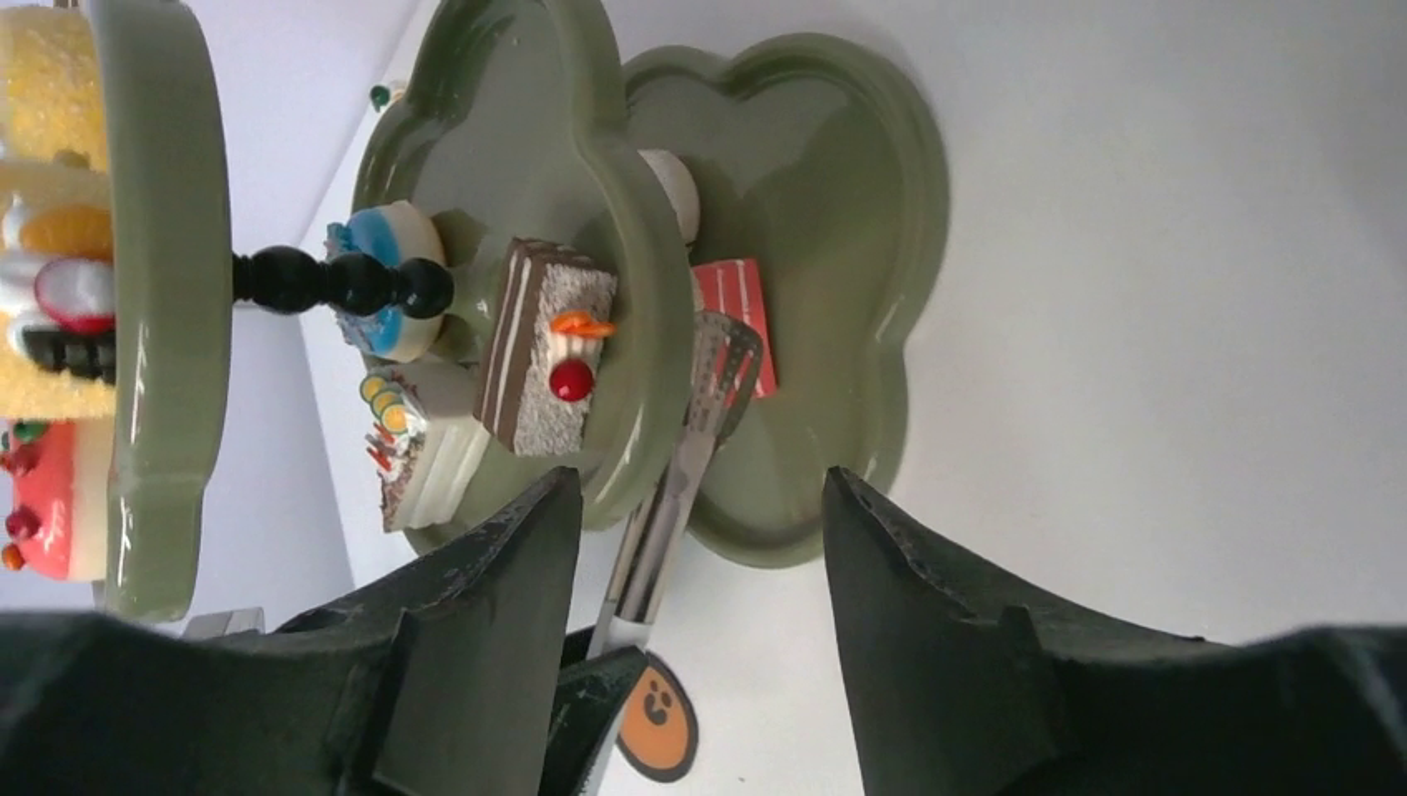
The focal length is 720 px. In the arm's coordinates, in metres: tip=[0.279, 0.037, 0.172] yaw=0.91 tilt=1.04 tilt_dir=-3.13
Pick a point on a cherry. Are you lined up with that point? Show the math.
Cherry: pixel (573, 380)
Going straight down, the gripper lands at: (1029, 399)
Gap right in the image ~ -0.079 m
Gap up in the image ~ 0.012 m
Image right, in the arm's axes = (cos(yaw), sin(yaw)) = (cos(0.91), sin(0.91)) = (0.614, 0.790)
Image up, in the arm's axes = (-sin(yaw), cos(yaw)) = (-0.790, 0.614)
Move = gap right * image right + gap up * image up = -0.079 * (0.614, 0.790) + 0.012 * (-0.790, 0.614) = (-0.058, -0.055) m
New position = tip + move = (0.279, 0.037) + (-0.058, -0.055) = (0.221, -0.018) m
Length of the move = sqrt((-0.058)**2 + (-0.055)**2) = 0.080 m
Lined up (within 0.02 m)? 0.080 >= 0.02, so no
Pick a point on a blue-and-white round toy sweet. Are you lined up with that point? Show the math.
Blue-and-white round toy sweet: pixel (389, 231)
Going straight down, the gripper lands at: (1029, 399)
Gap right in the image ~ -0.190 m
Gap up in the image ~ 0.062 m
Image right, in the arm's axes = (cos(yaw), sin(yaw)) = (cos(0.91), sin(0.91)) = (0.614, 0.790)
Image up, in the arm's axes = (-sin(yaw), cos(yaw)) = (-0.790, 0.614)
Move = gap right * image right + gap up * image up = -0.190 * (0.614, 0.790) + 0.062 * (-0.790, 0.614) = (-0.166, -0.112) m
New position = tip + move = (0.279, 0.037) + (-0.166, -0.112) = (0.113, -0.075) m
Length of the move = sqrt((-0.166)**2 + (-0.112)**2) = 0.200 m
Lined up (within 0.02 m)? 0.200 >= 0.02, so no
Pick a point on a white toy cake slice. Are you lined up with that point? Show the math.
White toy cake slice: pixel (555, 327)
Going straight down, the gripper lands at: (1029, 399)
Gap right in the image ~ -0.081 m
Gap up in the image ~ 0.028 m
Image right, in the arm's axes = (cos(yaw), sin(yaw)) = (cos(0.91), sin(0.91)) = (0.614, 0.790)
Image up, in the arm's axes = (-sin(yaw), cos(yaw)) = (-0.790, 0.614)
Move = gap right * image right + gap up * image up = -0.081 * (0.614, 0.790) + 0.028 * (-0.790, 0.614) = (-0.072, -0.047) m
New position = tip + move = (0.279, 0.037) + (-0.072, -0.047) = (0.207, -0.010) m
Length of the move = sqrt((-0.072)**2 + (-0.047)**2) = 0.086 m
Lined up (within 0.02 m)? 0.086 >= 0.02, so no
